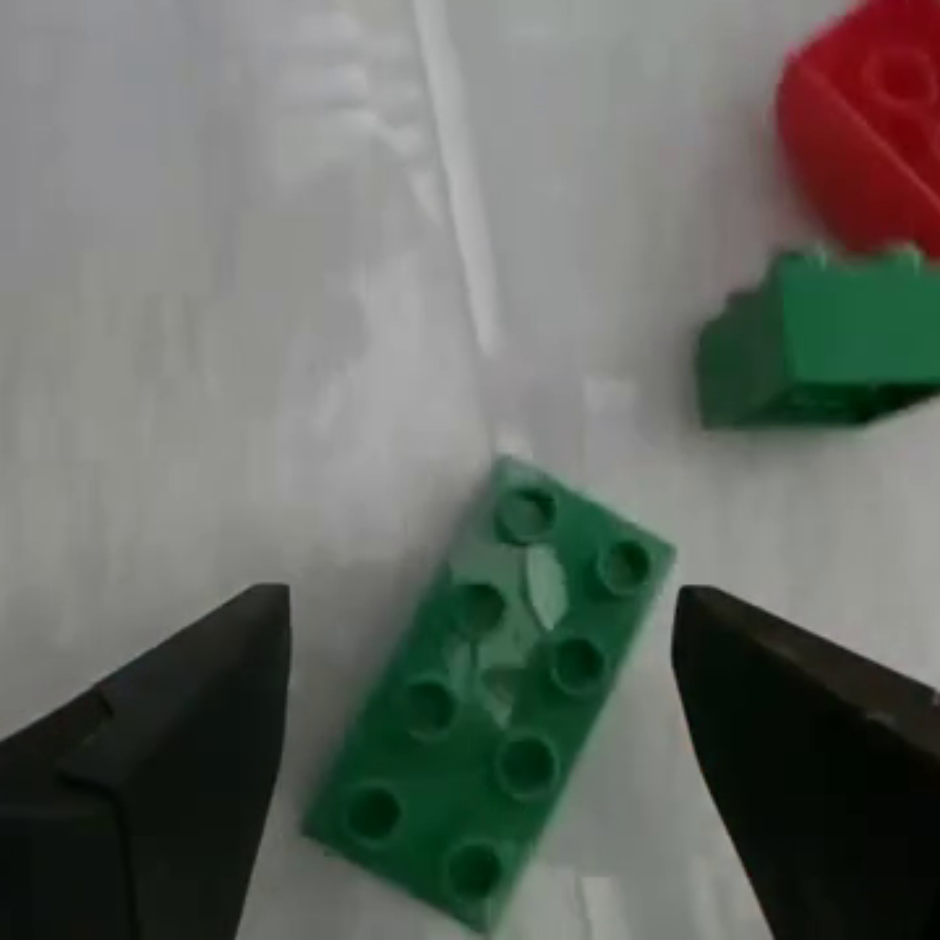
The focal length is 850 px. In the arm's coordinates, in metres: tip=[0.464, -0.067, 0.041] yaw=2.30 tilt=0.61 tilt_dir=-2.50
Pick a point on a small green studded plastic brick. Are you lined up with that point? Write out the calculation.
Small green studded plastic brick: at (492, 685)
Going straight down, the gripper lands at: (468, 627)
Gap right in the image ~ 0.004 m
Gap up in the image ~ -0.009 m
Image right, in the arm's axes = (cos(yaw), sin(yaw)) = (cos(2.30), sin(2.30)) = (-0.666, 0.746)
Image up, in the arm's axes = (-sin(yaw), cos(yaw)) = (-0.746, -0.666)
Move = gap right * image right + gap up * image up = 0.004 * (-0.666, 0.746) + (-0.009) * (-0.746, -0.666) = (0.004, 0.009) m
Target = tip + move = (0.464, -0.067) + (0.004, 0.009) = (0.468, -0.058) m
Distance to move = sqrt(0.004**2 + 0.009**2) = 0.010 m
Lined up (within 0.02 m)? 0.010 < 0.02, so yes
